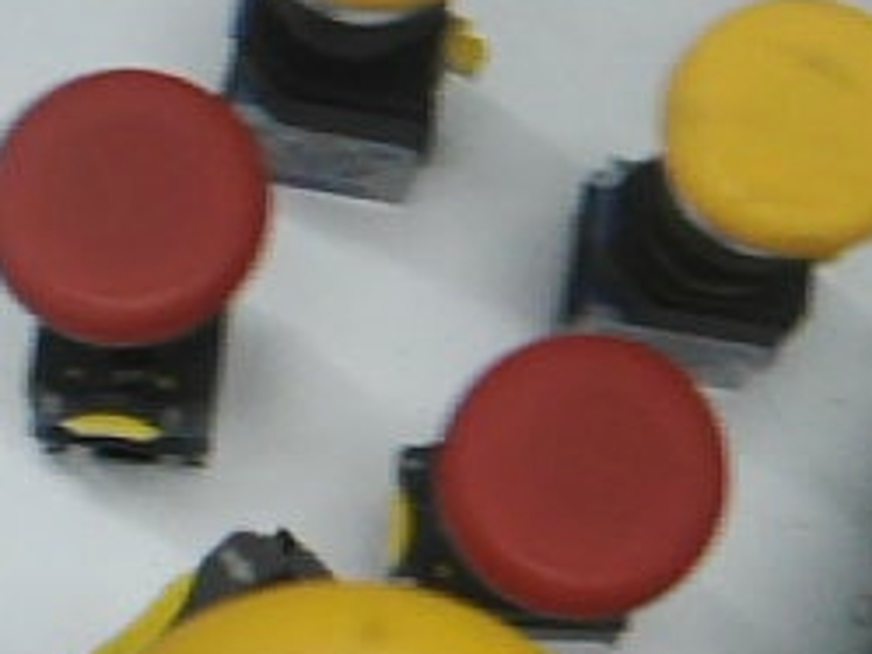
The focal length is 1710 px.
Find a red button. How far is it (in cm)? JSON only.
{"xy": [127, 194], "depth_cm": 22.4}
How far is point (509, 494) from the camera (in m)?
0.219
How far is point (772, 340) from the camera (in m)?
0.280
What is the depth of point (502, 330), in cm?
30.5
